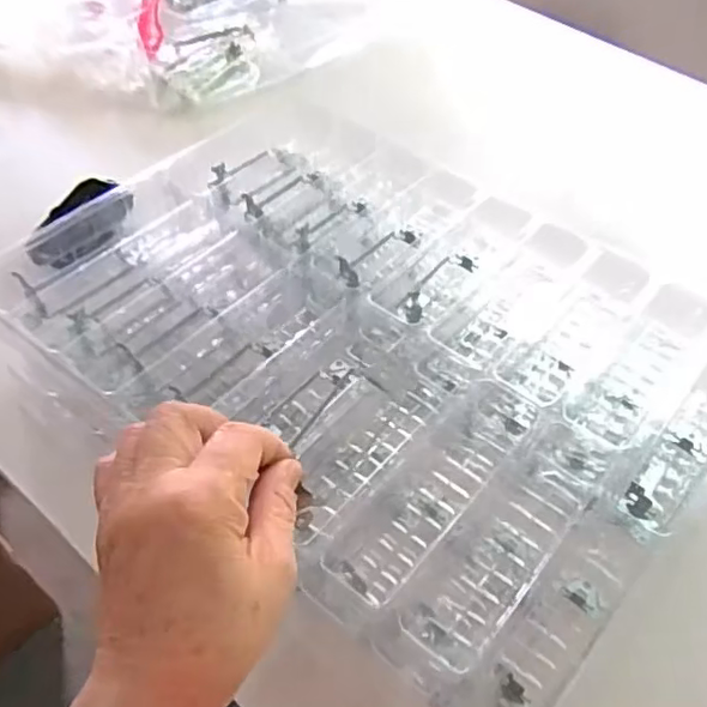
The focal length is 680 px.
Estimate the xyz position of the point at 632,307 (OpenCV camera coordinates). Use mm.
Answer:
(208, -34, 501)

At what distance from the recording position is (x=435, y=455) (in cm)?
42.7

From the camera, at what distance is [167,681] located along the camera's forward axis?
0.820ft

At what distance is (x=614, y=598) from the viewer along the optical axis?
399 mm

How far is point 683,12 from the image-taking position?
1335 millimetres

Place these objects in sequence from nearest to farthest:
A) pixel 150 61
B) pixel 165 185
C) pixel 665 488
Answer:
1. pixel 665 488
2. pixel 165 185
3. pixel 150 61

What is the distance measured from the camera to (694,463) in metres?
0.459

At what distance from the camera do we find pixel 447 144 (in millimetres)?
921

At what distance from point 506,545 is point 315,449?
13.2 cm

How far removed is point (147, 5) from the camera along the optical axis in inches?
34.04

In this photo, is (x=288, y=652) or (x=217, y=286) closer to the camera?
(x=288, y=652)

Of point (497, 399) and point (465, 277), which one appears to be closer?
point (497, 399)

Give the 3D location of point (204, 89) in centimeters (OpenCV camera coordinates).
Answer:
(-16.7, -29.6, 80.3)

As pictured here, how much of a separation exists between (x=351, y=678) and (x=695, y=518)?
0.249 meters

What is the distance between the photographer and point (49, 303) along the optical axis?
0.492 metres

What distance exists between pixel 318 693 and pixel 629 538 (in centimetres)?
21.5

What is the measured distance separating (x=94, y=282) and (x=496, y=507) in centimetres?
32.8

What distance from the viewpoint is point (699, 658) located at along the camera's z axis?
0.401 meters

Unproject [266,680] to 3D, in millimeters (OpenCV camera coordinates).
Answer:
(-52, 196, 399)

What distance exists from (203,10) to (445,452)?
2.382 feet

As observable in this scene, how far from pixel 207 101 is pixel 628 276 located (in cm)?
51.8

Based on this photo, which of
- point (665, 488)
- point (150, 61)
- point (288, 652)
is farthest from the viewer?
point (150, 61)

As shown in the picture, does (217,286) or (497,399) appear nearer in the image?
(497,399)
